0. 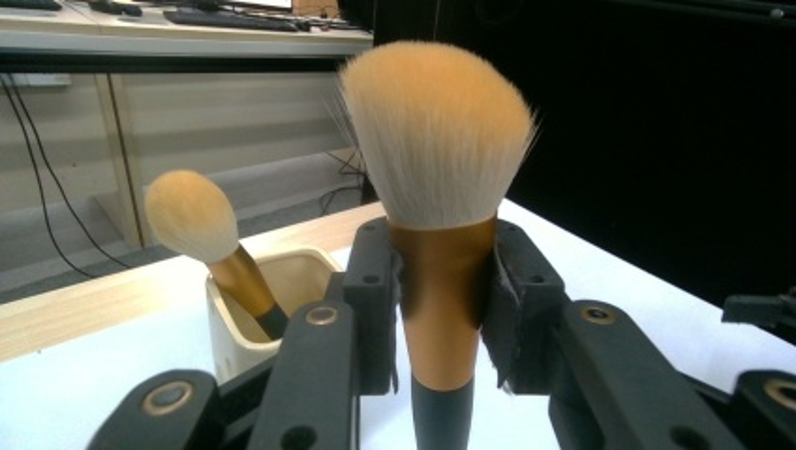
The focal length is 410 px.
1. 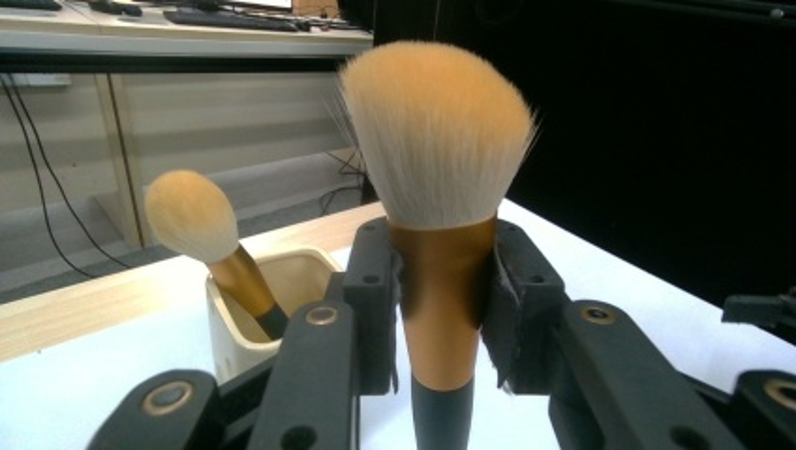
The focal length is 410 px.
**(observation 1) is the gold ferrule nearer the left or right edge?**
left

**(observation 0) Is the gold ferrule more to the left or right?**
left

